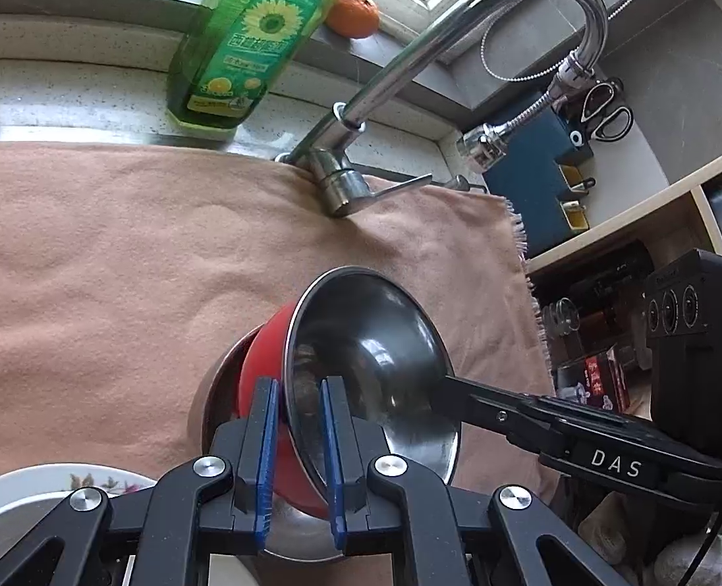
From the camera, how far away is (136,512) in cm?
6.5

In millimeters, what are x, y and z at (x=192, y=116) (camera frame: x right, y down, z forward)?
(-155, -168, 332)

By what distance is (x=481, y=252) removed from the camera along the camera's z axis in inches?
21.07

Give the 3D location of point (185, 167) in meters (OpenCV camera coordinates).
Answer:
(-0.136, -0.100, 0.287)

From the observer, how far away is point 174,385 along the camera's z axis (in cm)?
22.6

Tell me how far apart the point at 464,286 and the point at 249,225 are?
276 millimetres

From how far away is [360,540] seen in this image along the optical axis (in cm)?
6.9

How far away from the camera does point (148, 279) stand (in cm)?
23.8

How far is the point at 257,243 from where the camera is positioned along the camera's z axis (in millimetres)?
307

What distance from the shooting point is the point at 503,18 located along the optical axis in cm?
53.8

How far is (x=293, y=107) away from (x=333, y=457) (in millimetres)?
459

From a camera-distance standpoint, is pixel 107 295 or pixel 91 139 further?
pixel 91 139

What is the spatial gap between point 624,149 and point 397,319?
1.949 feet

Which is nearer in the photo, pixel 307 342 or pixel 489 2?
pixel 307 342

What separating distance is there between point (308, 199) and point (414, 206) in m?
0.155

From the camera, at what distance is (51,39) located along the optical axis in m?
0.236

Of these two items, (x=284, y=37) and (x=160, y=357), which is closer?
(x=160, y=357)
